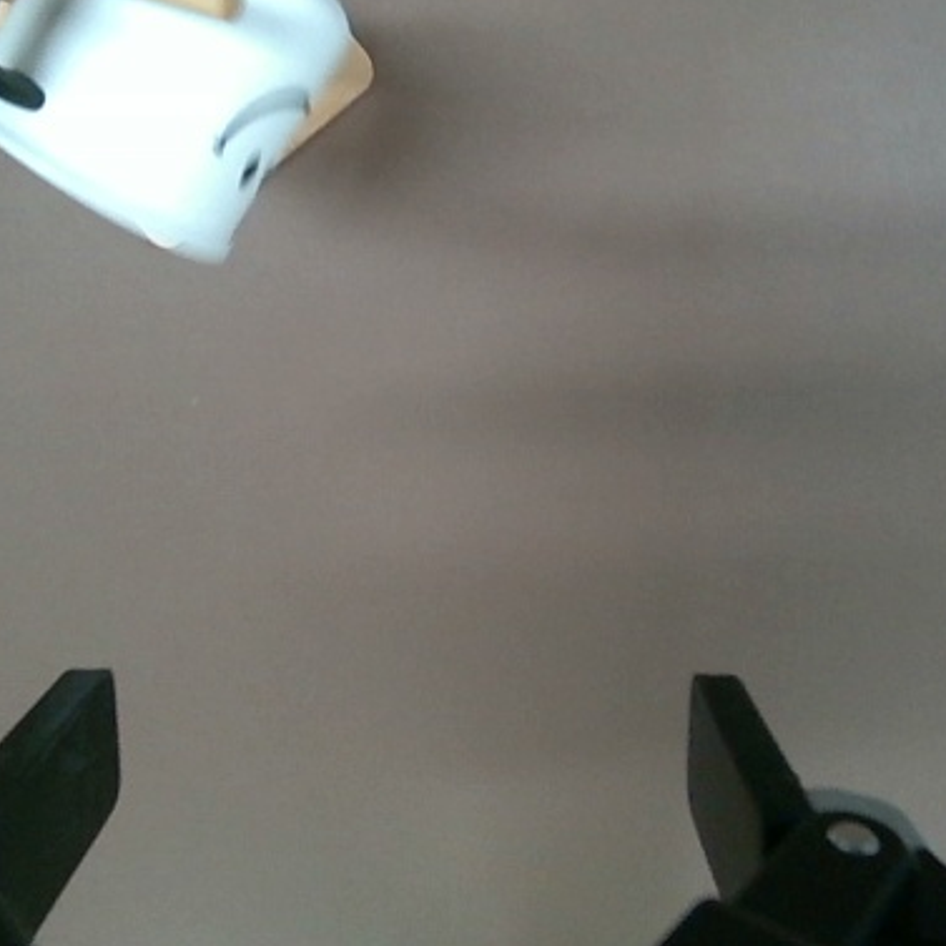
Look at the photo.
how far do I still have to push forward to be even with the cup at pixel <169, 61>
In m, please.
0.11m.
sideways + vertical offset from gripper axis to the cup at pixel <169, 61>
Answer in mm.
Left by 70mm, then up by 134mm.
